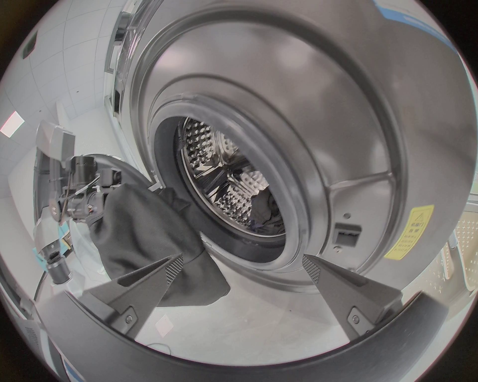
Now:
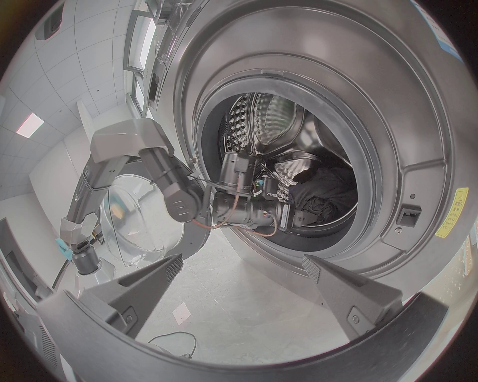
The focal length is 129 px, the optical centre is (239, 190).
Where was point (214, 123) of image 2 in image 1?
[165, 139]
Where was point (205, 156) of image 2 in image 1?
[160, 169]
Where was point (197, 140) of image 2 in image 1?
[151, 155]
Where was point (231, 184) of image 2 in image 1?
moved
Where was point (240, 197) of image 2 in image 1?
moved
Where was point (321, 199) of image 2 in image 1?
[277, 210]
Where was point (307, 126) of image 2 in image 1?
hidden
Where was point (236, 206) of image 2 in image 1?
moved
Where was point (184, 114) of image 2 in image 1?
[141, 129]
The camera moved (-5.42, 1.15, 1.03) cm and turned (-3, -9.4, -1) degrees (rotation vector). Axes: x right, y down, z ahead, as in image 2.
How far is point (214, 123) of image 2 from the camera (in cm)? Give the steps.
Same point in image 1: (165, 139)
Lens distortion: too large to triangulate
Depth ~ 20.9 cm
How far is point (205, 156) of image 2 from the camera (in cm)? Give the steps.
Same point in image 1: (160, 169)
Lens distortion: too large to triangulate
Depth ~ 26.7 cm
